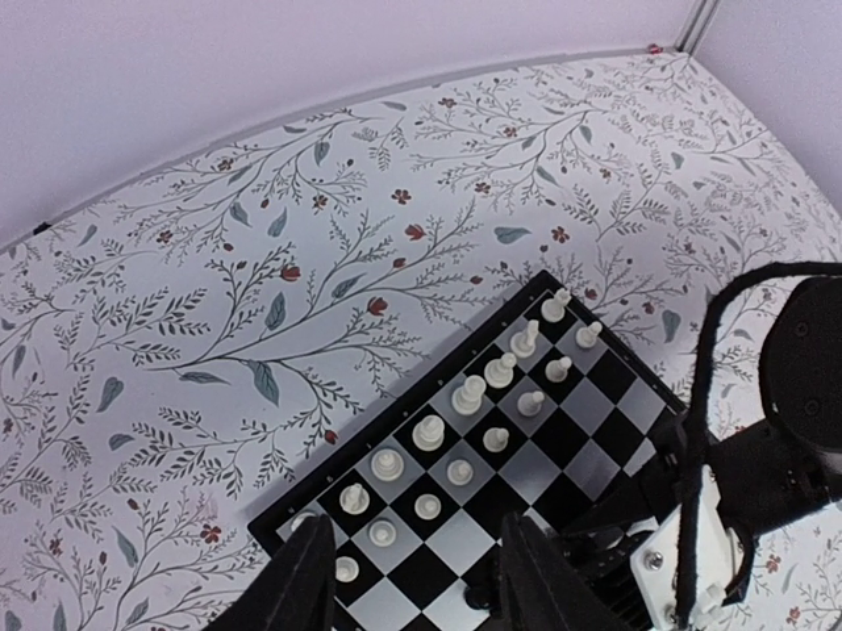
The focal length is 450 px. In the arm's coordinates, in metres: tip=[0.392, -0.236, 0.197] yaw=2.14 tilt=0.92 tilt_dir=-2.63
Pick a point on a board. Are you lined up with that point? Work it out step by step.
Board: pixel (569, 454)
Spot straight below the gripper: (397, 527)
Offset right in the picture: about 0.113 m
Offset up in the picture: about 0.044 m
Picture right, in the arm's axes = (cos(yaw), sin(yaw)) = (cos(2.14), sin(2.14)) = (-0.539, 0.842)
Picture up, in the arm's axes = (-sin(yaw), cos(yaw)) = (-0.842, -0.539)
Move = offset right * picture right + offset up * picture up = 0.113 * (-0.539, 0.842) + 0.044 * (-0.842, -0.539) = (-0.098, 0.071) m
New position = tip + move = (0.392, -0.236) + (-0.098, 0.071) = (0.294, -0.165) m
Length of the move = sqrt((-0.098)^2 + 0.071^2) = 0.121 m
Lined up (within 0.02 m)? 0.121 >= 0.02, so no
